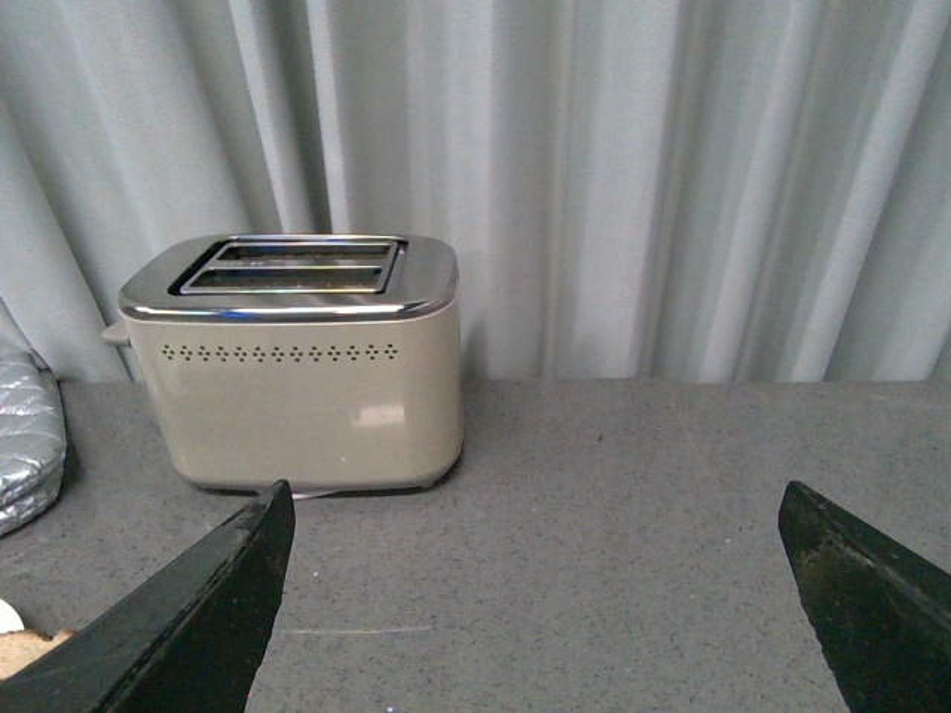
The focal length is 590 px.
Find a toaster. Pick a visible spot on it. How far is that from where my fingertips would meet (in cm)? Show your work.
Where the fingertips would meet: at (522, 496), depth ~ 10.0 cm
Toaster: at (297, 373), depth ~ 43.2 cm
Ahead = object depth - fingertip depth = 43.2 - 10.0 = 33.2 cm
Right of the fingertips ~ -13.8 cm
Down from the fingertips ~ -1.5 cm
Distance = sqrt(ahead**2 + right**2 + down**2) = sqrt(33.2**2 + (-13.8)**2 + (-1.5)**2) = 36.0 cm
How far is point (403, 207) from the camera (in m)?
0.618
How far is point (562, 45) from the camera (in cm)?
52.9
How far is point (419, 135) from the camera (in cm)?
58.0
